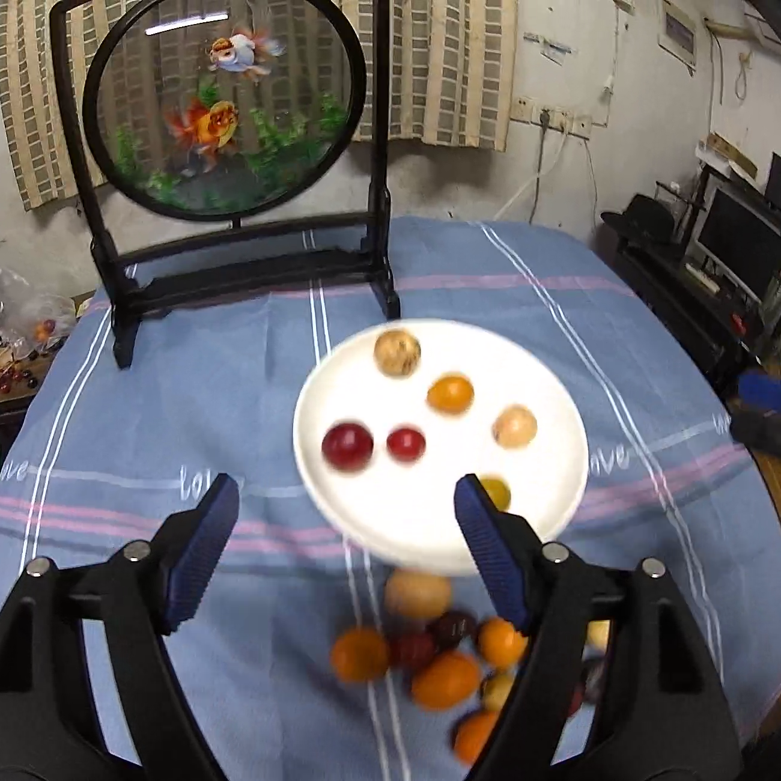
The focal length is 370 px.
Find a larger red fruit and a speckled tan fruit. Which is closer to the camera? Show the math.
Larger red fruit: pixel (346, 446), depth ≈ 27.0 cm
Speckled tan fruit: pixel (413, 595), depth ≈ 20.4 cm
Comparison: 20.4 < 27.0
Answer: speckled tan fruit
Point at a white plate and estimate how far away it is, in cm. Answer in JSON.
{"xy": [396, 508], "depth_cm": 27.0}
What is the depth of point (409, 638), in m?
0.19
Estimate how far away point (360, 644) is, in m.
0.18
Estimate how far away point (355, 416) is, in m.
0.33
